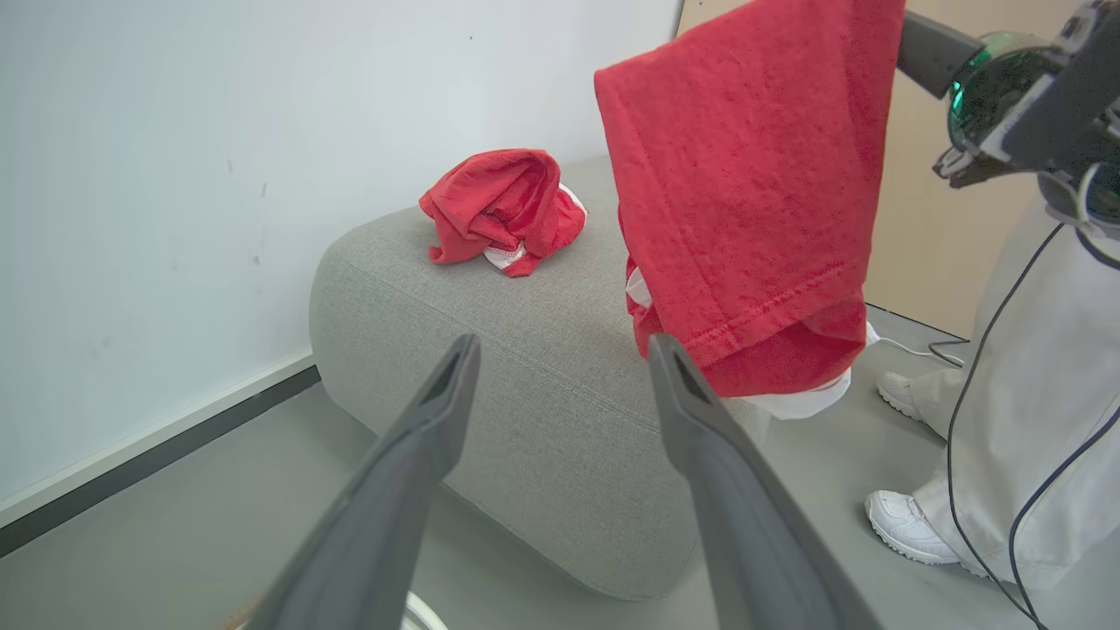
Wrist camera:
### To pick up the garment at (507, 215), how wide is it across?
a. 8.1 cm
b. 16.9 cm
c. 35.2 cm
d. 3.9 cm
b

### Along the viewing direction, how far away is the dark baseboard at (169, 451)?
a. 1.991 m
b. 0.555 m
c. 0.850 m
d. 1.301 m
b

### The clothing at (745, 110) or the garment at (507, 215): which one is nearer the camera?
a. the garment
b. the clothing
b

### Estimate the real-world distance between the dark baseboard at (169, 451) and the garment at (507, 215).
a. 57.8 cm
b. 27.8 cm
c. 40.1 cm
a

